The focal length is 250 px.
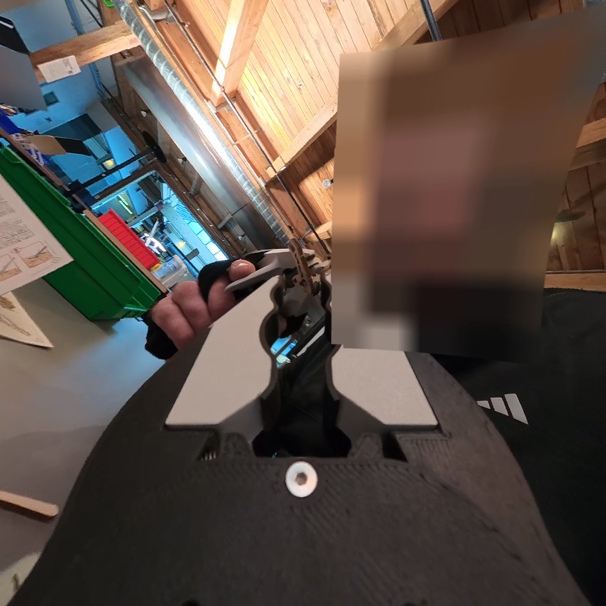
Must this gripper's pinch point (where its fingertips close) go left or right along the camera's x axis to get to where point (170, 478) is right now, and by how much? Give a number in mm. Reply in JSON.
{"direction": "left", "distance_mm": 26}

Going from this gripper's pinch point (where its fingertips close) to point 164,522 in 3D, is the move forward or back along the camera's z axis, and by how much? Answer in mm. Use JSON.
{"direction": "back", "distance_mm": 108}

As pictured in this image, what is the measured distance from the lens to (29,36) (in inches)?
177.09

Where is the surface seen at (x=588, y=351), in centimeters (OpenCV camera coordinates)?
(24.8, 4.2, 22.1)

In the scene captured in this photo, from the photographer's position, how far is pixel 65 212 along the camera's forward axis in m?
0.409

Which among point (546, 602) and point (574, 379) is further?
point (574, 379)

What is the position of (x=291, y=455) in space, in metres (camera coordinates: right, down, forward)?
(-0.013, 0.173, 0.289)

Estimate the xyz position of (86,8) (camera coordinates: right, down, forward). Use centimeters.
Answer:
(-393.6, -535.8, 461.9)

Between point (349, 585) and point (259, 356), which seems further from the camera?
point (259, 356)

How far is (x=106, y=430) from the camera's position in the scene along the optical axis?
0.061m

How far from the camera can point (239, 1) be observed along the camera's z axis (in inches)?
95.11

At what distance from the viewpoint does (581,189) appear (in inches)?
76.72

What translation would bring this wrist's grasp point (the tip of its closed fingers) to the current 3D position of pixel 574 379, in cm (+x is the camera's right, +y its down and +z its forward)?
(22.4, 7.8, 5.8)

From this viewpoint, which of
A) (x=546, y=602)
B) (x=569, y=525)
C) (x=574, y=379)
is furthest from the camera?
(x=574, y=379)

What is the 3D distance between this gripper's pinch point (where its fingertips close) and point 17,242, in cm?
26.8

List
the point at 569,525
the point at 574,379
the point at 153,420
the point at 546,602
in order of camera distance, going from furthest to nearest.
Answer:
the point at 574,379 → the point at 569,525 → the point at 153,420 → the point at 546,602

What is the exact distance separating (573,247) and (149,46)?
17.227 ft

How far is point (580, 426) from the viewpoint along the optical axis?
0.610ft

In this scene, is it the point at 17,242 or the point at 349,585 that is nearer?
the point at 349,585

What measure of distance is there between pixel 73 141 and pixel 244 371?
402.0 centimetres

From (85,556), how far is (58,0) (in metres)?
8.001

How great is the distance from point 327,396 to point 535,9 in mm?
2841

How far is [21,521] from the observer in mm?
129

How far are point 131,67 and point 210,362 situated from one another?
221.34 inches

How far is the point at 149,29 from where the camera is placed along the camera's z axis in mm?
3188

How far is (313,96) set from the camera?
9.822 feet

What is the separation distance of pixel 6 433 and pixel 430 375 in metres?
0.244
